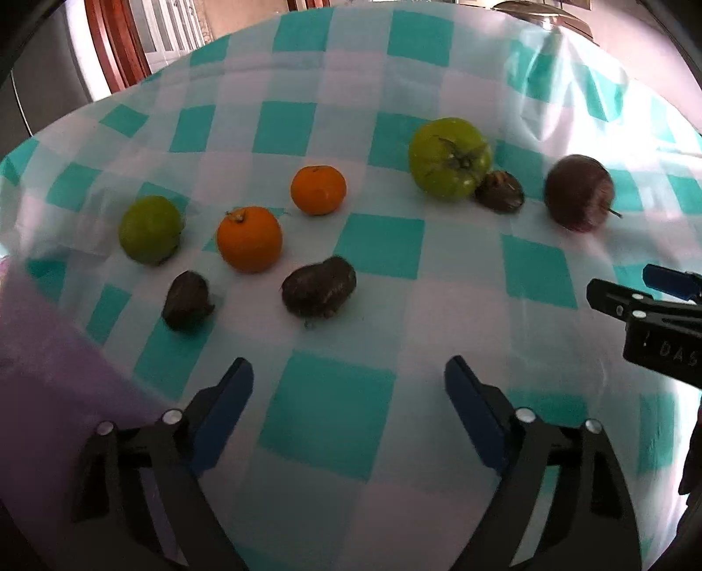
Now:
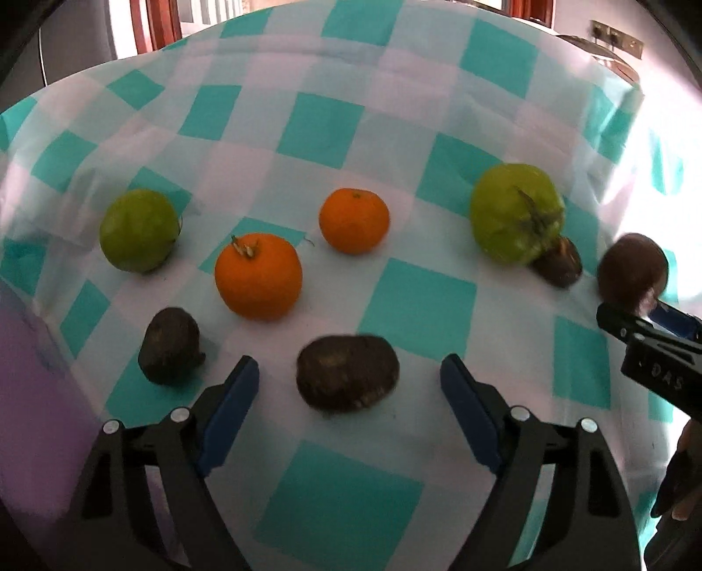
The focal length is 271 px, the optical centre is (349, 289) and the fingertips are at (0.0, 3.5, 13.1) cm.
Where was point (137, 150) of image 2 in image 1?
[137, 170]
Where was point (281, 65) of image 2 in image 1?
[245, 82]
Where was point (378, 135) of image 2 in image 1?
[331, 123]
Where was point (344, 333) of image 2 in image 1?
[316, 263]
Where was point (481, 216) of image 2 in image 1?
[415, 165]
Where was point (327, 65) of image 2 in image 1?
[282, 74]
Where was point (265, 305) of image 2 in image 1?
[256, 256]
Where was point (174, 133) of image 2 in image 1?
[166, 151]
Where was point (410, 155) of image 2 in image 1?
[358, 133]
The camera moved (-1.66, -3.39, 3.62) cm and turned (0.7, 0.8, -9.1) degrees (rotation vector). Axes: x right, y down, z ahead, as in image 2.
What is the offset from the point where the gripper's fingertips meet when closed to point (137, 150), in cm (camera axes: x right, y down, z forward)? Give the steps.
Match in image 1: (137, 170)
Lens distortion: significant, but it mostly cancels in the depth
Corrected for the turn = (137, 170) rotated by (-0.7, -0.8, 9.1) degrees = (154, 140)
Parallax in x = 154 - 137 = 17 px
Pixels from centre = 154 - 349 = -195 px
Depth = (focal length * move right - pixels from centre * move ahead) / parallax = (271 * (-1.66) - (-195) * 3.62) / 17 = (-449.86 - (-705.9)) / 17 = 256.04 / 17 = 15.1 cm
Right of the camera ~ -17.7 cm
Down from the camera ~ -11.6 cm
Offset = (right, down, depth) - fingertips = (-17.7, -11.6, 15.1) - (0.0, 3.5, 13.1) = (-17.7, -15.1, 2.0) cm
Between the fingers? no
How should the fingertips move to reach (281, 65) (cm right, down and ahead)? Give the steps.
Match in image 1: (245, 82)
Lens distortion: too large to triangulate
Estimated depth ~ 15.1 cm
Right of the camera ~ -5.3 cm
Down from the camera ~ -17.4 cm
Offset = (right, down, depth) - fingertips = (-5.3, -17.4, 15.1) - (0.0, 3.5, 13.1) = (-5.3, -20.9, 2.0) cm
Between the fingers? no
